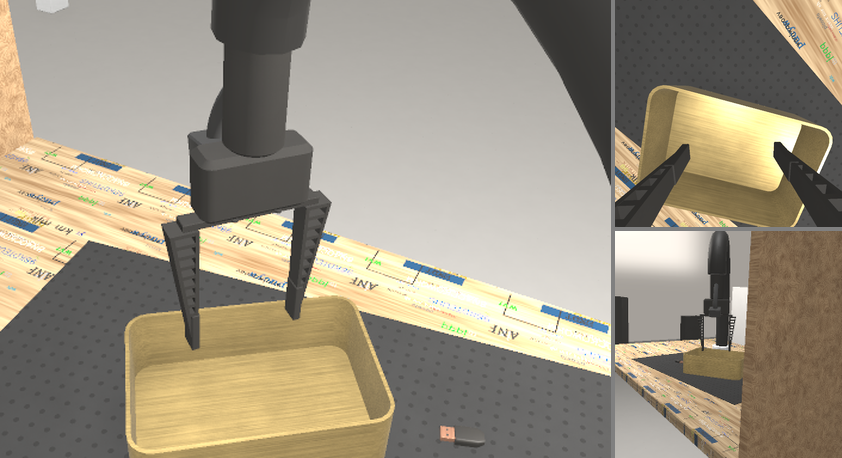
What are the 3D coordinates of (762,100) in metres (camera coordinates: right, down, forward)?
(0.053, -0.020, 0.195)

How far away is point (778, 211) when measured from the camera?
7.29 inches

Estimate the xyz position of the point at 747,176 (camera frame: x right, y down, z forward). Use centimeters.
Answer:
(3.2, 10.7, 21.9)

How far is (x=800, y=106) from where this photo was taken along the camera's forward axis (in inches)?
7.62

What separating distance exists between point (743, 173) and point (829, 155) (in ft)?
0.475

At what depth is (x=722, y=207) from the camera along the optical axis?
17.4cm

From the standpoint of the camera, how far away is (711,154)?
0.213 m

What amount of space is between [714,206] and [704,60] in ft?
0.655

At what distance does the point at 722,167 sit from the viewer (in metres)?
0.217

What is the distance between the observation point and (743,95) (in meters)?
0.195

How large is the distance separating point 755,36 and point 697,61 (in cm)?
8.8

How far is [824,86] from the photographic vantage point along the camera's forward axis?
18.6cm

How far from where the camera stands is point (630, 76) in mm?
198

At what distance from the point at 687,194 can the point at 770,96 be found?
18.3 centimetres

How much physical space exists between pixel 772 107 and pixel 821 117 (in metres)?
0.079

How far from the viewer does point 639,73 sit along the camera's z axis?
7.73 inches

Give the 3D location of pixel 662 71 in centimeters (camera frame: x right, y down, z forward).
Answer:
(-9.6, -6.1, 19.4)
